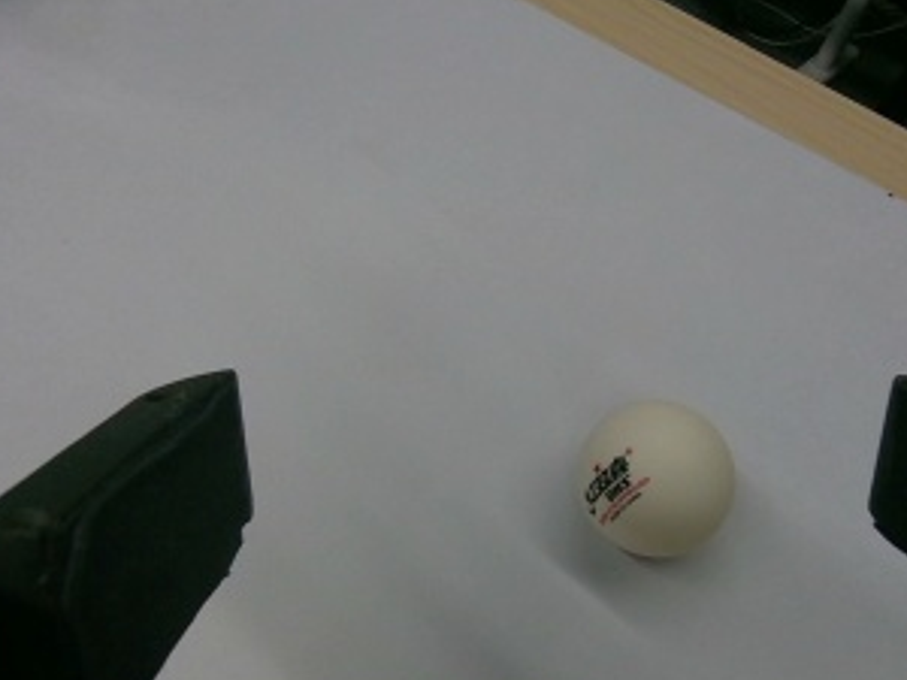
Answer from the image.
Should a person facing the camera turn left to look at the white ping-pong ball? yes
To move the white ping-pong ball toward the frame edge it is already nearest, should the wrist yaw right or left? left
